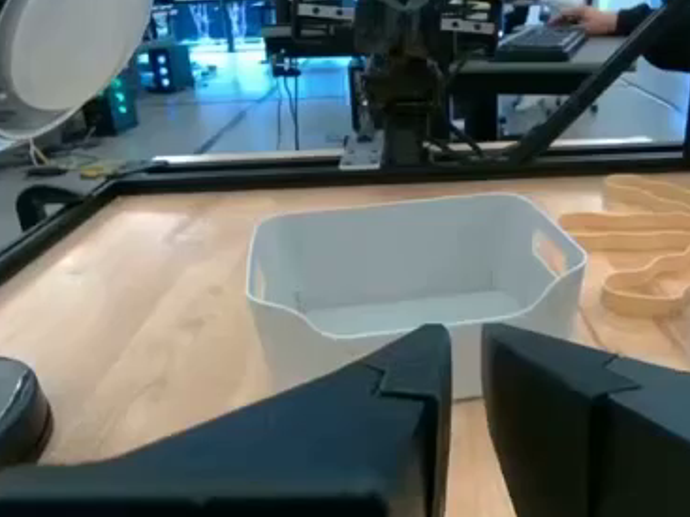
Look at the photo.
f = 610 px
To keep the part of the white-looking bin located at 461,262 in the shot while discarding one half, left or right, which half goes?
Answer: left
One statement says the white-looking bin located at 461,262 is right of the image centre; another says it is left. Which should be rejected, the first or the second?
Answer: the second
